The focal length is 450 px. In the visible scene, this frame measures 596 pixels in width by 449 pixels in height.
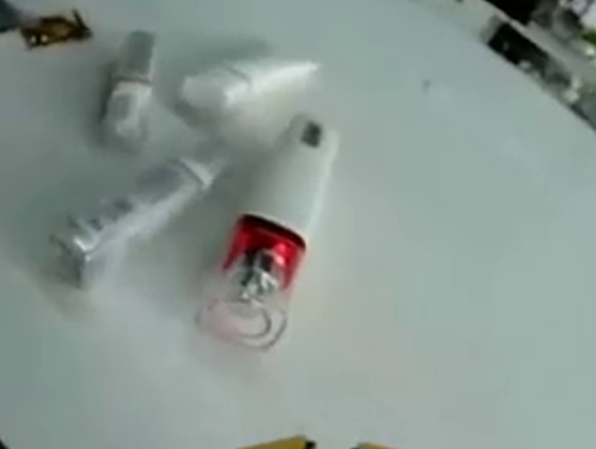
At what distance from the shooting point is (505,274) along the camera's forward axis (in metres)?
0.341

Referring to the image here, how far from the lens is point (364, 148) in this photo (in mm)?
386

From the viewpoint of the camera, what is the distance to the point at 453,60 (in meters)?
0.742

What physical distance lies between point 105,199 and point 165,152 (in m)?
0.060

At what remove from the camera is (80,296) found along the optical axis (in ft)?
0.637

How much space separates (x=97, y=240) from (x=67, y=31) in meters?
0.263

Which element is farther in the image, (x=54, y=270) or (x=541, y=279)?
(x=541, y=279)

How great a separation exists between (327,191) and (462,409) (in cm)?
17.4

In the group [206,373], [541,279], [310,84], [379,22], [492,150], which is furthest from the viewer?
[379,22]

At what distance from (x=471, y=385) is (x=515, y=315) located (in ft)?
0.306

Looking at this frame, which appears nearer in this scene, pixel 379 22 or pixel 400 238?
pixel 400 238

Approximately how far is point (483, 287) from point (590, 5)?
570.3 cm

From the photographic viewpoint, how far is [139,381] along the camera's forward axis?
0.586ft

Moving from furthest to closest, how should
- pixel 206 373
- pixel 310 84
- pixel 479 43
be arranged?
1. pixel 479 43
2. pixel 310 84
3. pixel 206 373

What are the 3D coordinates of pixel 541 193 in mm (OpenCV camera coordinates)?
(295, -39, 494)

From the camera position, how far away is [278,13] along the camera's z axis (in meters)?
0.552

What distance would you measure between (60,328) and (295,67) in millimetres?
321

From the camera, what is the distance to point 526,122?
0.676m

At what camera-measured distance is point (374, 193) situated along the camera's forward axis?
343mm

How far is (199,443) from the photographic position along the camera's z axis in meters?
0.169

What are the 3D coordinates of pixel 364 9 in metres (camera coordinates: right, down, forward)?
(0.113, -0.385, 0.739)

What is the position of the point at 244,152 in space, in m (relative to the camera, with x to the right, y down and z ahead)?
(-0.038, -0.050, 0.315)

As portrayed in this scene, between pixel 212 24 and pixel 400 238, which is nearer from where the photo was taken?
pixel 400 238
